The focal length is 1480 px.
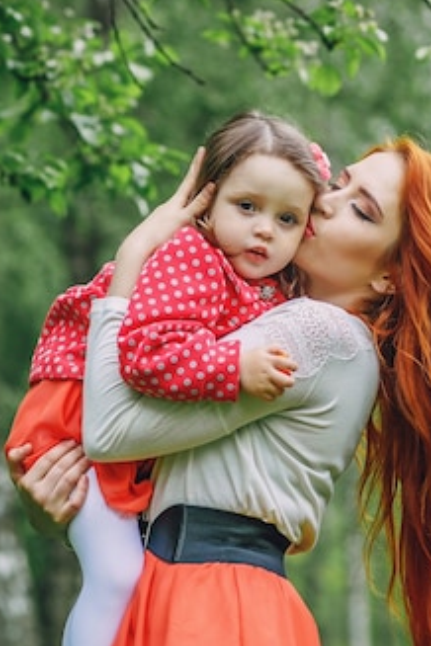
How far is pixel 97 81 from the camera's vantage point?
14.1 feet

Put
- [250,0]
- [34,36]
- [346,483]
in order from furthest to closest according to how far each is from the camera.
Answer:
[346,483] > [250,0] > [34,36]

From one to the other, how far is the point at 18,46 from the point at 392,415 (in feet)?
5.57

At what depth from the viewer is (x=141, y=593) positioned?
2.71 meters

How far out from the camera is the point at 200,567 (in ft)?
8.71

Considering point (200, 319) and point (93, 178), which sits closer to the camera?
point (200, 319)

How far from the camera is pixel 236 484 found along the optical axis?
2.69 meters

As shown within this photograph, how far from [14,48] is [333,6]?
88 cm

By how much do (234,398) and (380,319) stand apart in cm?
47

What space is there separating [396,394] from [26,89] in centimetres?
167

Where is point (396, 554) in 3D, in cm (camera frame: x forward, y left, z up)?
(307, -38, -48)

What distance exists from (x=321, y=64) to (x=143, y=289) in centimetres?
165

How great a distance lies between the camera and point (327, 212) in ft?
9.42

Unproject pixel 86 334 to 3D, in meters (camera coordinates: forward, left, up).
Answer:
(2.97, 0.26, -0.02)

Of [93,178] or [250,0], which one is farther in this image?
[250,0]

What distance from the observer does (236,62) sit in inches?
379

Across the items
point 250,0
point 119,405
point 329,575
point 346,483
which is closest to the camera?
point 119,405

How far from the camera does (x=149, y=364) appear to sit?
255cm

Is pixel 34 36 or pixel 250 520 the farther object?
pixel 34 36

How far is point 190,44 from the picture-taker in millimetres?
9446

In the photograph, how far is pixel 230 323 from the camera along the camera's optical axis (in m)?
2.75

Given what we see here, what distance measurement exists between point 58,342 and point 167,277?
43 cm

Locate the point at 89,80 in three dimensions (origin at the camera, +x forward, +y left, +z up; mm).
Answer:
(4224, 356, 688)
